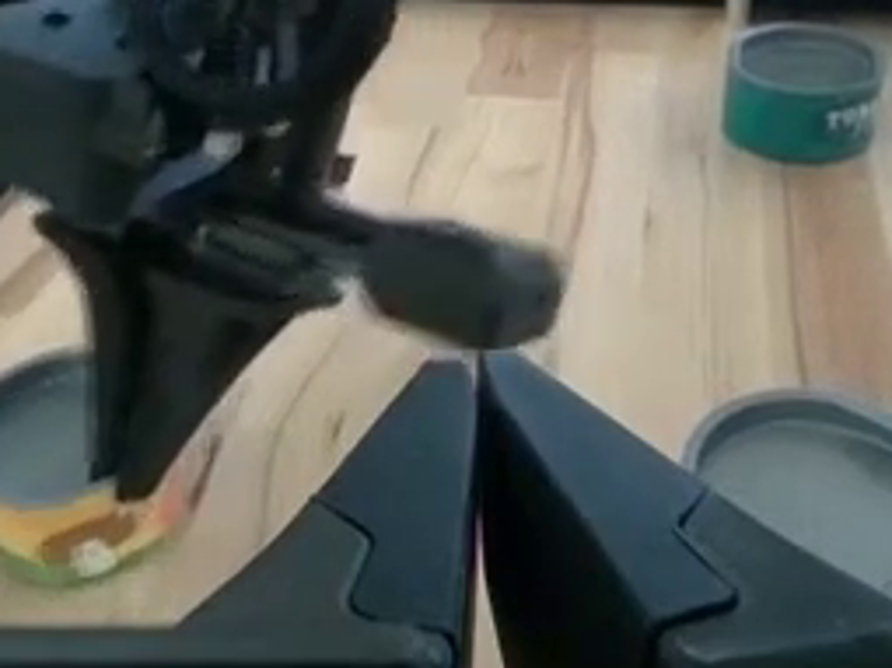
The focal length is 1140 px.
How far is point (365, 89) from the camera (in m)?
0.55
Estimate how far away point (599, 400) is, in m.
0.36
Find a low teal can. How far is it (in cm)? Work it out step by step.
Position in the image: (806, 85)
Endpoints: (725, 94), (879, 94)
Span in the image = 879 − 725 = 154 px
Real span ≈ 6.0 cm
Distance from the camera = focal length × real span / span in the image = 1140 × 6.0 / 154 = 44.4 cm
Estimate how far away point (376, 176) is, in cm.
48.6
